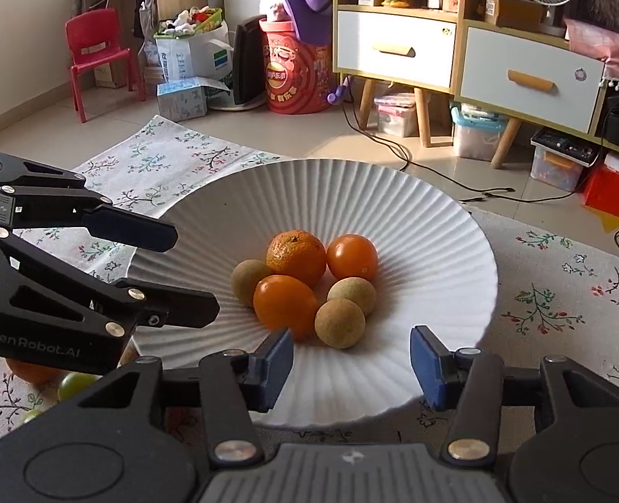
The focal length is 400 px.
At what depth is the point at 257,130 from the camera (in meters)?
1.26

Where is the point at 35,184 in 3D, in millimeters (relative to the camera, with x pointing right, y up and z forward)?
(-141, 33, 165)

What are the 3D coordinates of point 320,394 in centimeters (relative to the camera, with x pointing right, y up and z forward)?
(0.4, -6.0, 16.0)

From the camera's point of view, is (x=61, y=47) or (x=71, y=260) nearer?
(x=71, y=260)

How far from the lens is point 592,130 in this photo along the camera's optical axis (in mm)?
750

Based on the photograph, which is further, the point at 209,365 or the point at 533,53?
the point at 533,53

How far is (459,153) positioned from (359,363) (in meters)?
1.03

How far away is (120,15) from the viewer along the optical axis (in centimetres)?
162.9

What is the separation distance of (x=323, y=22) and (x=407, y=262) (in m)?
1.13

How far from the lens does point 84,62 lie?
1486mm

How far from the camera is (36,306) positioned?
0.11 meters

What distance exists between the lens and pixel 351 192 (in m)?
0.28

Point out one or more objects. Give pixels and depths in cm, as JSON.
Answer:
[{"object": "orange fruit", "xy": [33, 374], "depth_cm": 18.5}]

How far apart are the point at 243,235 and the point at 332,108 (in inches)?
47.00

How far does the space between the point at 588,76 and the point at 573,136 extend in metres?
0.19

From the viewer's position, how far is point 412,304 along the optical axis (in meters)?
0.21

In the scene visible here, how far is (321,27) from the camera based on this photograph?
3.646ft

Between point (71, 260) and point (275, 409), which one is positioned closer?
point (275, 409)
